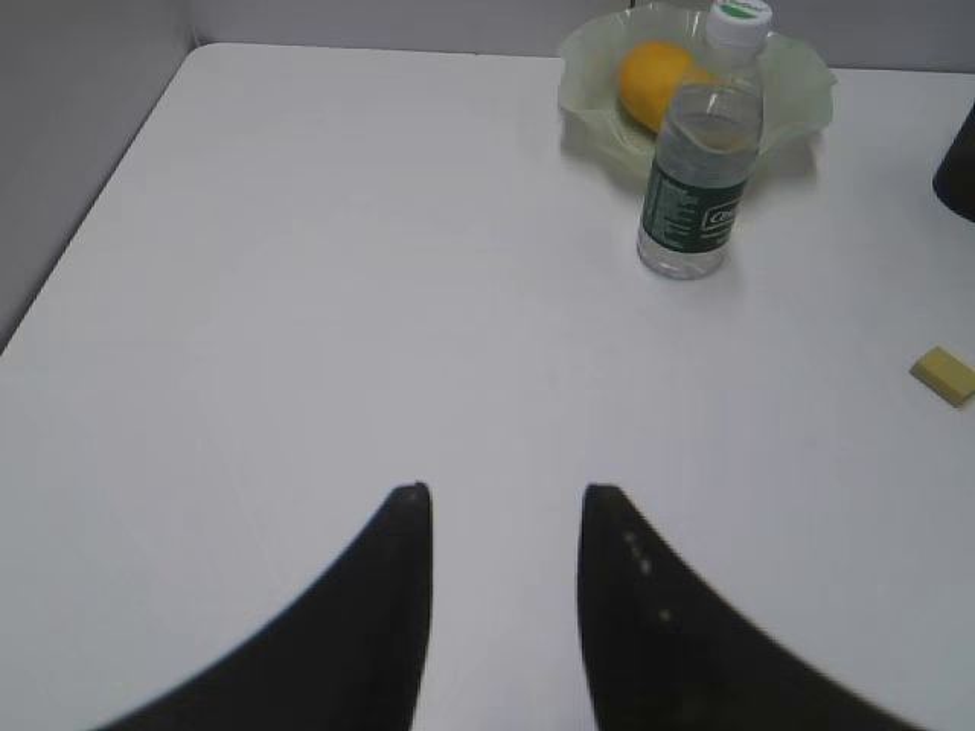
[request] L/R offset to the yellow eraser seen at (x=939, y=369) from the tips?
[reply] Right: 10.1 inches
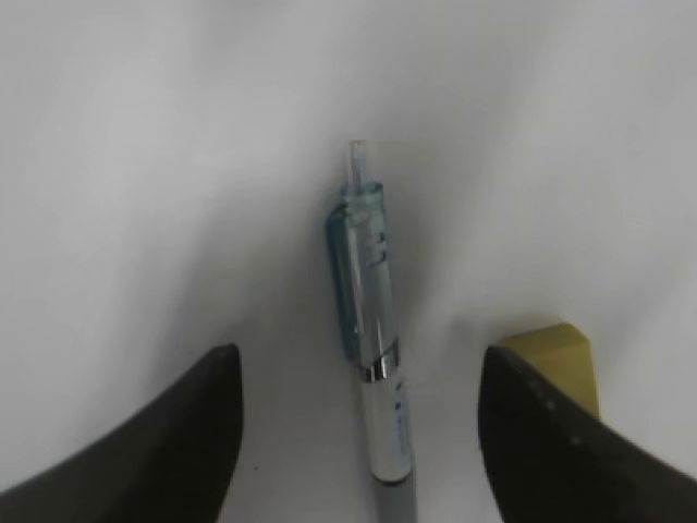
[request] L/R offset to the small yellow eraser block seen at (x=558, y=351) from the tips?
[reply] Right: 2.1 inches
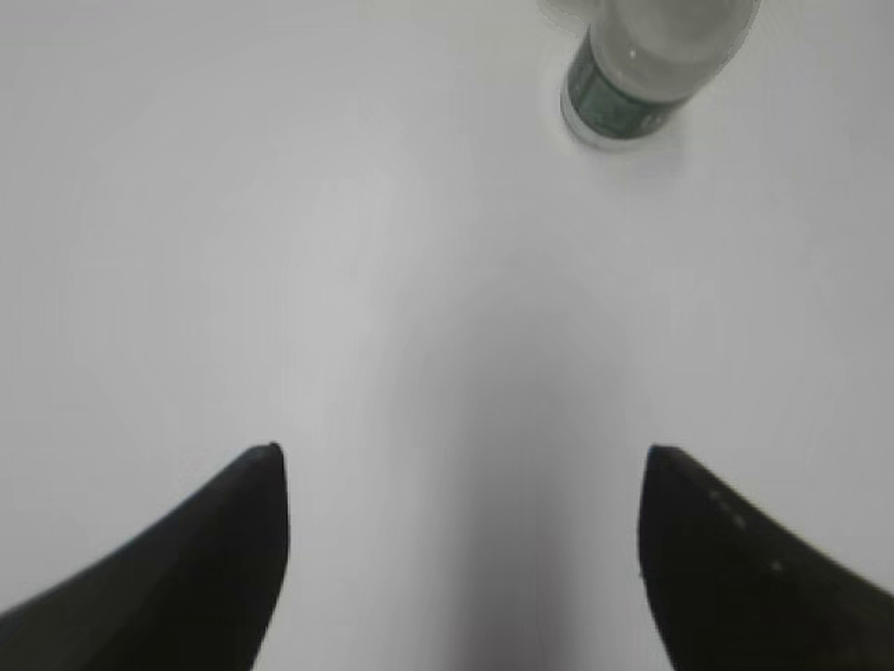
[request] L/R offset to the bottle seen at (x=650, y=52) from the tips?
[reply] Right: 3.0 inches
